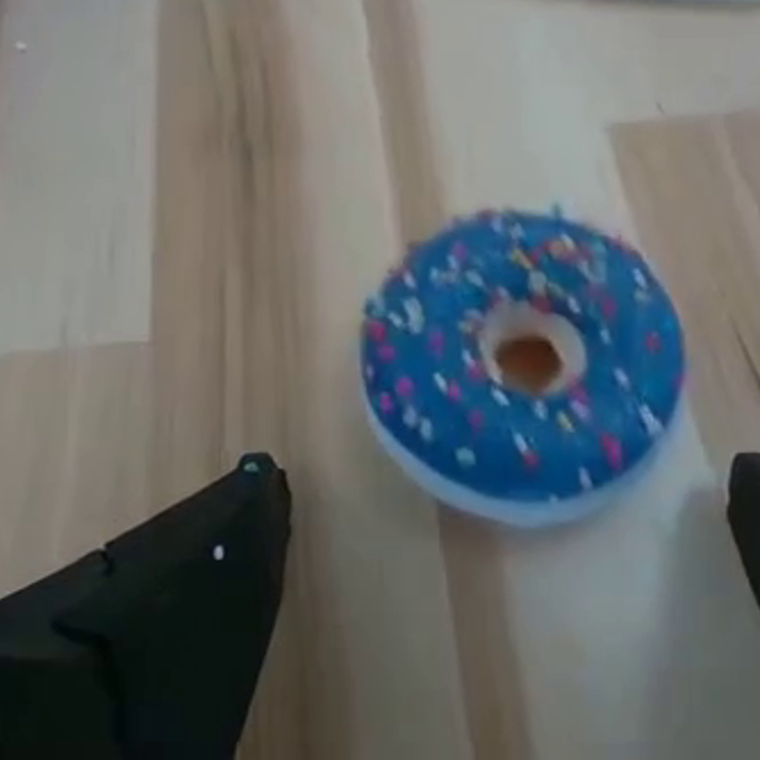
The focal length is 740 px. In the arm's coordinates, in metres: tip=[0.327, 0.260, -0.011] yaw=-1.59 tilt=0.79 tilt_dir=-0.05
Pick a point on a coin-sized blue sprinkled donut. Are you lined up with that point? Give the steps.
Coin-sized blue sprinkled donut: at (524, 367)
Going straight down, the gripper lands at: (511, 479)
Offset right in the picture ≈ 0.001 m
Offset up in the picture ≈ 0.012 m
Picture right, in the arm's axes = (cos(yaw), sin(yaw)) = (cos(-1.59), sin(-1.59)) = (-0.019, -1.000)
Picture up, in the arm's axes = (-sin(yaw), cos(yaw)) = (1.000, -0.019)
Move = offset right · picture right + offset up · picture up = 0.001 · (-0.019, -1.000) + 0.012 · (1.000, -0.019) = (0.012, -0.001) m
New position = tip + move = (0.327, 0.260) + (0.012, -0.001) = (0.339, 0.259) m
Length of the move = √(0.012² + (-0.001)²) = 0.012 m
Lined up (within 0.02 m)? 0.012 < 0.02, so yes
